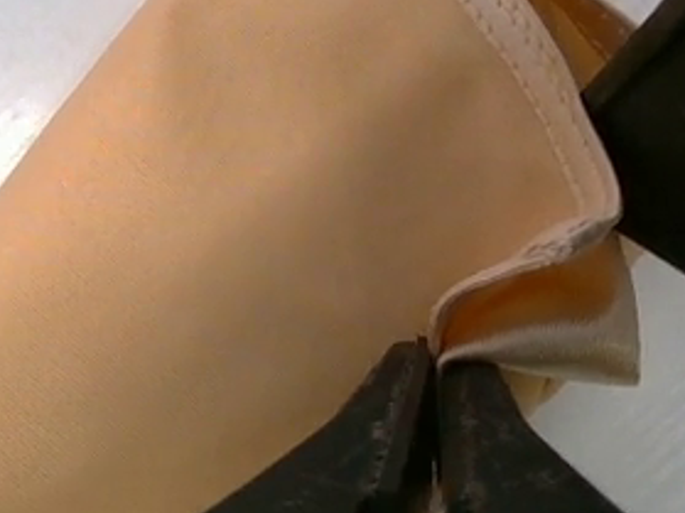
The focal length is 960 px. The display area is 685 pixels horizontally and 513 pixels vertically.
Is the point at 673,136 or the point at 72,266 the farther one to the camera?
the point at 72,266

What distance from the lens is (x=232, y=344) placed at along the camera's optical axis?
14.9cm

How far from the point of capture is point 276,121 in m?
0.145

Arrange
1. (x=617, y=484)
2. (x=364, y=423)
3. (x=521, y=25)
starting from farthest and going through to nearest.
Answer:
(x=617, y=484)
(x=521, y=25)
(x=364, y=423)

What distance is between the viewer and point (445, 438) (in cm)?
10.7

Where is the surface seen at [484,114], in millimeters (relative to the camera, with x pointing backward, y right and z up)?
(-135, 20, 20)

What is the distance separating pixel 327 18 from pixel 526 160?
0.036 metres

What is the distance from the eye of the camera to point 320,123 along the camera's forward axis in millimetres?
144

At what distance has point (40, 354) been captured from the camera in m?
0.150

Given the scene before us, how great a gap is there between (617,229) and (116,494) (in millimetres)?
85

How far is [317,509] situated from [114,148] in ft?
0.263

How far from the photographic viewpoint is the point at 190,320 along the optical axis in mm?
149

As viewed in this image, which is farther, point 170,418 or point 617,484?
point 617,484

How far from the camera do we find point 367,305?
148mm

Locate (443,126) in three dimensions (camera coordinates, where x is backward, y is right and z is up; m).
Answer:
(-0.138, 0.015, 0.019)

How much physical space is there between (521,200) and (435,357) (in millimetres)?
26

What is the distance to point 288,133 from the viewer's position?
14.5 cm

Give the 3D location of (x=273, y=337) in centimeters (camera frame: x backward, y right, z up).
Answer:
(-15.0, -1.0, -1.2)

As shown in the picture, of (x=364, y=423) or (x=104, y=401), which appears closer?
(x=364, y=423)

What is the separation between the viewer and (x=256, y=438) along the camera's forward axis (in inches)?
5.97

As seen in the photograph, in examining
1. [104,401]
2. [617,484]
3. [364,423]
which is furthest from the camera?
[617,484]

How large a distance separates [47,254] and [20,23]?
3.9 cm

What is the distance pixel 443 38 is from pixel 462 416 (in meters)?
0.055
